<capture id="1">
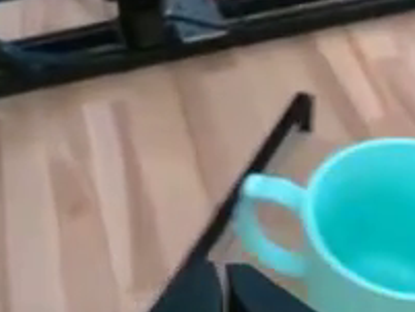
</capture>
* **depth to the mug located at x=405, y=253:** 33.0cm
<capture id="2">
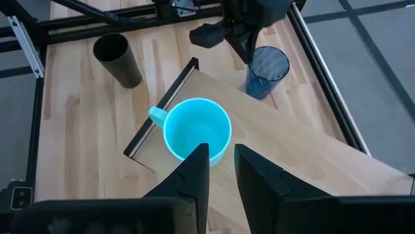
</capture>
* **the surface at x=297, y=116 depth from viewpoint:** 53.0cm
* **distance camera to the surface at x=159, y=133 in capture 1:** 67.3cm
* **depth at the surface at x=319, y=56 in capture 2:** 58.2cm
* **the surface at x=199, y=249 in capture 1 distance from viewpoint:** 56.5cm
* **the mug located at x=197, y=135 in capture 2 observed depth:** 34.3cm
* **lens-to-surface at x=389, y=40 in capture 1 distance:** 75.3cm
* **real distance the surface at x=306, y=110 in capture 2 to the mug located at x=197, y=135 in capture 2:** 33.3cm
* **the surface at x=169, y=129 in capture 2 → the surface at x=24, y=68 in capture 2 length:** 188.8cm
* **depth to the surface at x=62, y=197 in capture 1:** 62.0cm
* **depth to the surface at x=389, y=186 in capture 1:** 31.6cm
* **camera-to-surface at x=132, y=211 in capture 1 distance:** 60.3cm
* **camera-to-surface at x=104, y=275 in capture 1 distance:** 55.6cm
